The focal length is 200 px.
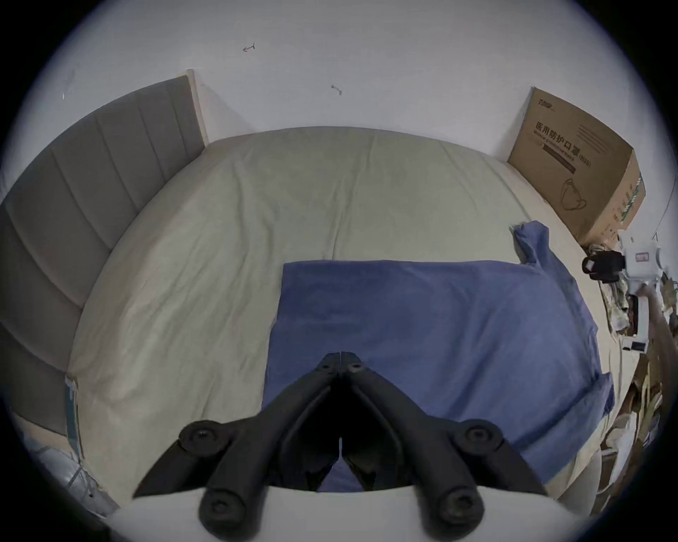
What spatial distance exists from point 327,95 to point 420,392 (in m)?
0.909

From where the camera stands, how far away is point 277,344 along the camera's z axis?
19.5 cm

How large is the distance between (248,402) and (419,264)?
0.266 meters

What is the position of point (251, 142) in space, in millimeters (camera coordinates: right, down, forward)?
(-314, -465, 578)

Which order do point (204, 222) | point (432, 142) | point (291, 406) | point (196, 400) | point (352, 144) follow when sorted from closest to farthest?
1. point (291, 406)
2. point (196, 400)
3. point (204, 222)
4. point (352, 144)
5. point (432, 142)

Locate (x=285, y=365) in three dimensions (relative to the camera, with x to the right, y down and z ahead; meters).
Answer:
(-0.053, 0.093, 0.182)

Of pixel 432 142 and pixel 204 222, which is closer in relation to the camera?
pixel 204 222

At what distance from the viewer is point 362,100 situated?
59.3cm

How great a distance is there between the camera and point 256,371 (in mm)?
178

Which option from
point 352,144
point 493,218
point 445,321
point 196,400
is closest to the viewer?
point 196,400

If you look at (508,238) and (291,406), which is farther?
(508,238)

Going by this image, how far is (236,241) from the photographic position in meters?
0.280

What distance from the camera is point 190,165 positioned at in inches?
20.08

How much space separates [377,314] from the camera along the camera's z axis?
0.709 feet

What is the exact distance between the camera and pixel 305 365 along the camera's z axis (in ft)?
0.597

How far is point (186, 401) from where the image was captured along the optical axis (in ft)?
0.482

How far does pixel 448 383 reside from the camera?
0.172 metres

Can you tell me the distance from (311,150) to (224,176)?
24.6cm

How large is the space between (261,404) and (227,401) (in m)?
0.039

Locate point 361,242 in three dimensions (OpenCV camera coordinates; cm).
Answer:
(3.1, -4.2, 28.3)

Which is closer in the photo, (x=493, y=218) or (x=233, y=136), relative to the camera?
(x=493, y=218)

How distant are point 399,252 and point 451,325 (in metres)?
0.121

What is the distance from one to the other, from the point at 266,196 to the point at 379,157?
325 mm
